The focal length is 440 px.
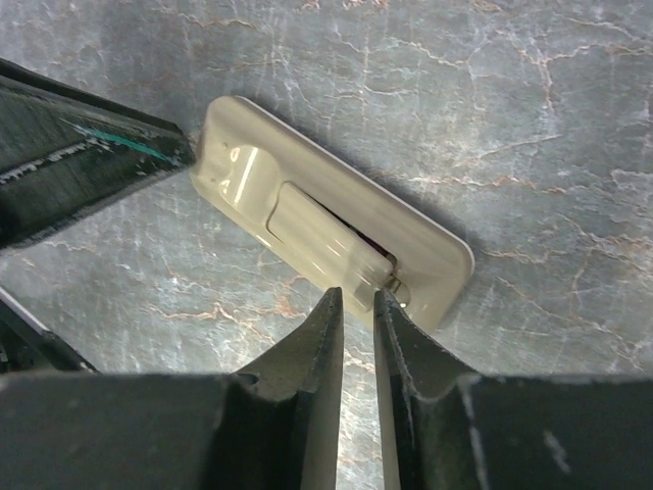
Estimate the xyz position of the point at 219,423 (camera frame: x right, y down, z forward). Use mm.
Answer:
(-8, 14, 35)

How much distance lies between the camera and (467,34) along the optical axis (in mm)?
147

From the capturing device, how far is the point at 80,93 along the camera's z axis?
0.649ft

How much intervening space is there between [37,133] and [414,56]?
139 millimetres

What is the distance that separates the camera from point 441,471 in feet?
0.148

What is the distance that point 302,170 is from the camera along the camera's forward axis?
17.2 centimetres

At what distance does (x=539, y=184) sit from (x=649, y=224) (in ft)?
0.116

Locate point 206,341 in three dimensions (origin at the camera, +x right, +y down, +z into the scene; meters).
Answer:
(-0.067, 0.055, 0.256)

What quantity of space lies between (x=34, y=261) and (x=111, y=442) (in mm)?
371

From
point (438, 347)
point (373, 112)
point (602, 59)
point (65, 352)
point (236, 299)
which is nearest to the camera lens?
point (438, 347)

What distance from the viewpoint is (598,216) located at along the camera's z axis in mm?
136

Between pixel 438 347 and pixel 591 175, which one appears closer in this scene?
pixel 438 347

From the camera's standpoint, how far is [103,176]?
0.180 meters

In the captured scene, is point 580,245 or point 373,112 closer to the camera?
point 580,245

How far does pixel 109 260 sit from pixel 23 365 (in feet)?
0.495

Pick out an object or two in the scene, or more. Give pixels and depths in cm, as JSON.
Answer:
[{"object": "battery cover", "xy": [325, 240], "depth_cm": 16.7}]

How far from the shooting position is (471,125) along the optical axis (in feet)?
0.501

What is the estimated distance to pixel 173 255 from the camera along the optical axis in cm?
25.6
